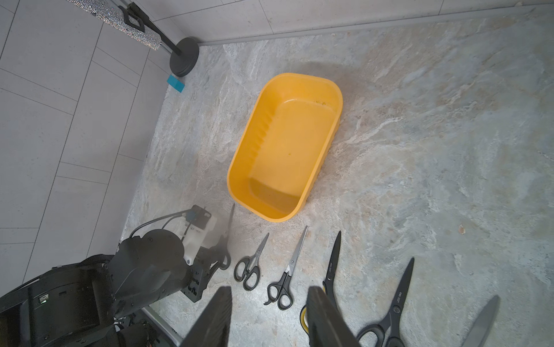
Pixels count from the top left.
Along the approach axis only, how far from the fingertips to the slim black-handled steel scissors at column 251, row 270?
A: 233 mm
B: 390 mm
A
How much space is there between your fingertips and the blade at column 485, row 323?
A: 165 mm
B: 725 mm
C: 1522 mm
D: 345 mm
D
Which way, and how far, should the hand shift sideways to be centered on the slim black-handled steel scissors at column 251, row 270?
A: 39 mm to the left
B: 39 mm to the right
A
